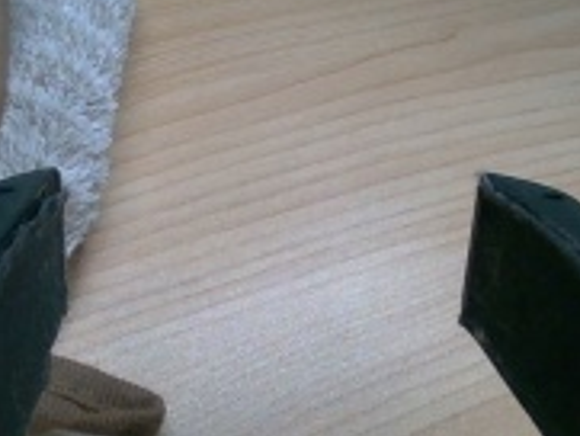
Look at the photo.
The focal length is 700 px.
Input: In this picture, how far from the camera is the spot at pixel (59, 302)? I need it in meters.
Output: 0.097
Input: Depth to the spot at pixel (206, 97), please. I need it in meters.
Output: 0.213
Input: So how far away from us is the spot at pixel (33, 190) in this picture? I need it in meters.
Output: 0.090
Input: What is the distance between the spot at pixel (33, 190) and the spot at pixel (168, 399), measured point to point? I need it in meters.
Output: 0.073
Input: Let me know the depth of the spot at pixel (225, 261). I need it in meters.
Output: 0.175
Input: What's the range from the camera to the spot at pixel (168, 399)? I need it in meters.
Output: 0.149
